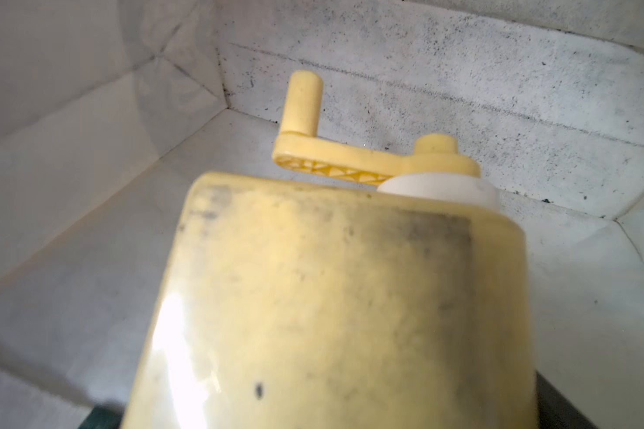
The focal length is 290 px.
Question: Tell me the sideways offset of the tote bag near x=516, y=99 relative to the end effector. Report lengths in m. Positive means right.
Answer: 0.120

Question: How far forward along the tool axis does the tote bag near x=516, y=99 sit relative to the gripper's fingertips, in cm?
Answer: 15.6

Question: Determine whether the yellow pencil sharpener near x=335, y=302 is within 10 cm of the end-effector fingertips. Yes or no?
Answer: Yes.

